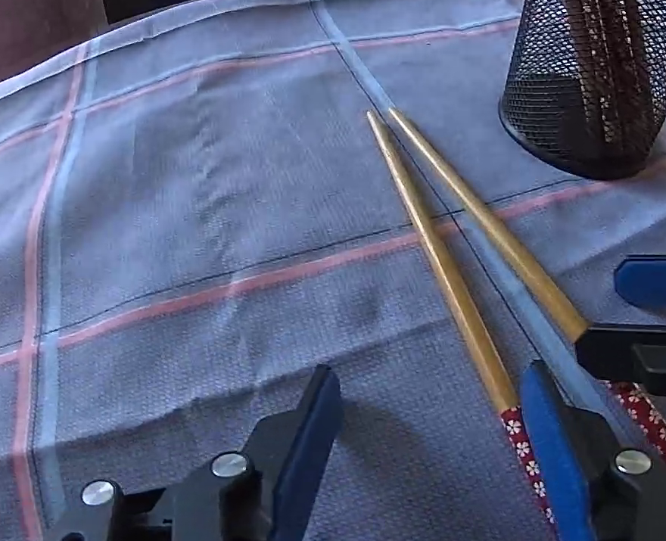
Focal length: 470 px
I need to know which of the spot at pixel <255, 67> and the spot at pixel <475, 229> is farther from the camera.
the spot at pixel <255, 67>
Is the spot at pixel <31, 333> more than 6 centimetres from where the picture was taken?
yes
What's the z-distance of the spot at pixel <323, 158> from the camera? No need to be exact.
19 centimetres
The spot at pixel <132, 234> to the spot at pixel <475, 229>, how far? No need to be exact.
13 centimetres
Give me the range from the camera to the spot at pixel <71, 195>. No need to be exact.
18 centimetres
Along the viewing direction, how far away is the spot at pixel <132, 234>? No need to be exact.
17 centimetres
For this image, determine the depth of the spot at pixel <373, 206>. No need to be exact.
17 centimetres
